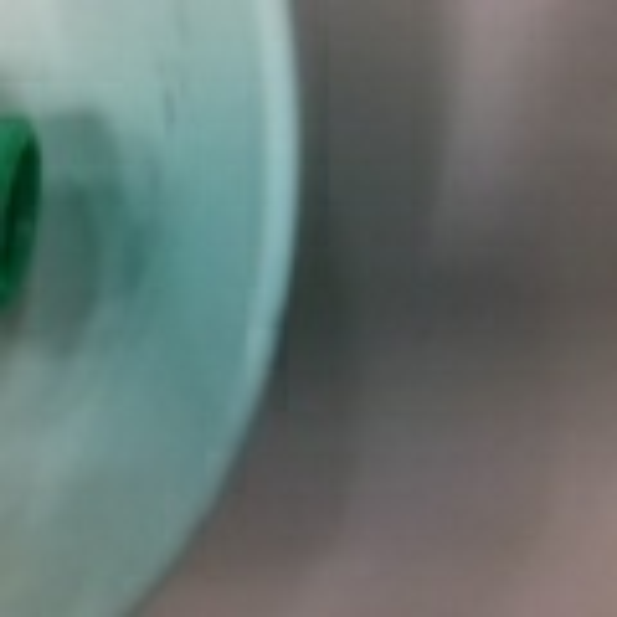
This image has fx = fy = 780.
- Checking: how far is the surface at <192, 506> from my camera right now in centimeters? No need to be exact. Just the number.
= 7
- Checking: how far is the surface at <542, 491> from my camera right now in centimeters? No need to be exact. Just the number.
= 13
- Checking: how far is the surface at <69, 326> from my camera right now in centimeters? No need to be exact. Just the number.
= 10
